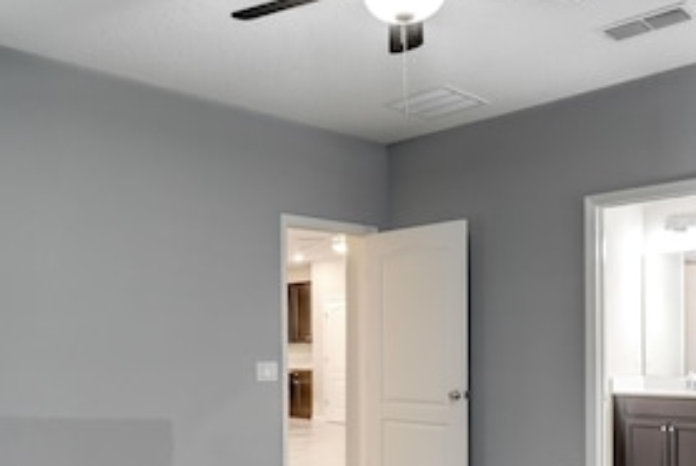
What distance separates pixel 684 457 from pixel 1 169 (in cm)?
491

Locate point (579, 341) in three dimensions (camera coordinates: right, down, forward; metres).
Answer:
(1.34, 0.67, 4.71)

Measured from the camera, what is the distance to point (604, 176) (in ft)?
15.6

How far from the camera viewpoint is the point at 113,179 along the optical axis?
4138 mm

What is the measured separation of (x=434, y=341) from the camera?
16.9ft

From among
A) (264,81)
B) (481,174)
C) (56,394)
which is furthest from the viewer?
(481,174)

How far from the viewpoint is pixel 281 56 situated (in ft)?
13.3

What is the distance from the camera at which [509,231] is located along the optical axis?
202 inches

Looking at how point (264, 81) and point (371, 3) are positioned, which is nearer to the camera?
point (371, 3)

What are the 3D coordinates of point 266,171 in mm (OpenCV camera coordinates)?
(-545, -378, 4990)

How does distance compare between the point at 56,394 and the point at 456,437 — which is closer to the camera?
the point at 56,394

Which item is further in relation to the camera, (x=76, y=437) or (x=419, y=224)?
(x=419, y=224)

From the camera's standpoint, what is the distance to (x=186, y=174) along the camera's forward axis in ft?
14.8

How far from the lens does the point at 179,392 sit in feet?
14.0

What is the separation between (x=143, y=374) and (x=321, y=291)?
8055mm

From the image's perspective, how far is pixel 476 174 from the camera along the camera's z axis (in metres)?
5.33

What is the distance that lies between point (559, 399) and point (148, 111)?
2.97 metres

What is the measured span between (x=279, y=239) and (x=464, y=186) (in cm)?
132

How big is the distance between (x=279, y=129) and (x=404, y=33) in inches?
89.0

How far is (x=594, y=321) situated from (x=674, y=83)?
134 cm

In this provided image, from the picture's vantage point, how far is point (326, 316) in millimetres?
12024

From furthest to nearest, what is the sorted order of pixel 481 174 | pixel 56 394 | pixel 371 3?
1. pixel 481 174
2. pixel 56 394
3. pixel 371 3

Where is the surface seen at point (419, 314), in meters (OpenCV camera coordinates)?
(0.46, 0.57, 5.26)
